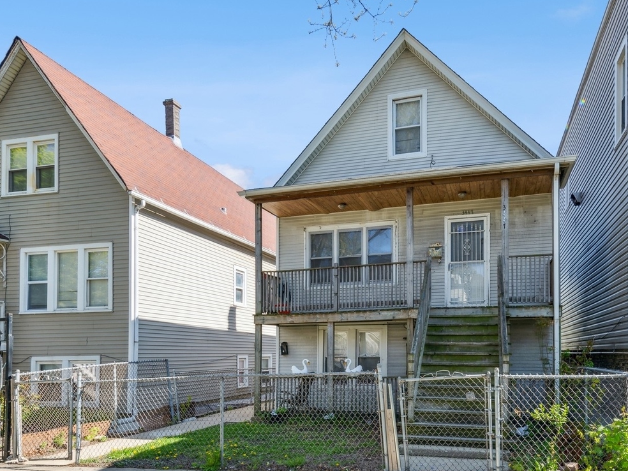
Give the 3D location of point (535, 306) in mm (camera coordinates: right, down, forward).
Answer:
(4554, 1444, 9721)

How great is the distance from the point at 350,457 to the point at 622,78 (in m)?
9.33

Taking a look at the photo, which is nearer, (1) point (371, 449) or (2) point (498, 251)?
(1) point (371, 449)

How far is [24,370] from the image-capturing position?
13.6m

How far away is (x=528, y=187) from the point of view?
11040mm

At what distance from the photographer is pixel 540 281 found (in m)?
10.4

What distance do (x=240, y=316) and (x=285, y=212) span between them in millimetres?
5976

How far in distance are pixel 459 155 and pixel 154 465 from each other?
359 inches

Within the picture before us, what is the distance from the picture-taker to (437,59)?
1235cm

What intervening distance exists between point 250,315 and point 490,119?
11011 millimetres

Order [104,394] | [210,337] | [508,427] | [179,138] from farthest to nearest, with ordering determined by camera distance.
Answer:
[179,138] > [210,337] > [104,394] > [508,427]

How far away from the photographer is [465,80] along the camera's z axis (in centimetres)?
1209

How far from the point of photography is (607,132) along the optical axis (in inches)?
426

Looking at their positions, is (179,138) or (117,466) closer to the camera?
(117,466)

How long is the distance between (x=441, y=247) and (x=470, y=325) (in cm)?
239

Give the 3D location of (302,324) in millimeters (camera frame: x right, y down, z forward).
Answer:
(-247, 2317, 13056)

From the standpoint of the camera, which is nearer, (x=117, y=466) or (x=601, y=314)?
(x=117, y=466)

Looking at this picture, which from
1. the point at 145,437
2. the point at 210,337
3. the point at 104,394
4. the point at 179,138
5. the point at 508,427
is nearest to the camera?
the point at 508,427

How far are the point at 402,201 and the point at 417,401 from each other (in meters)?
5.33

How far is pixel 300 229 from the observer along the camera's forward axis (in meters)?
13.7

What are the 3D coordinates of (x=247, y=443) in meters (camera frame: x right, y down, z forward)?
(-1.11, 3.64, 8.82)

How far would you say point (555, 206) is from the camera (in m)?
10.1

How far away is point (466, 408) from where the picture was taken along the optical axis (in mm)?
8054
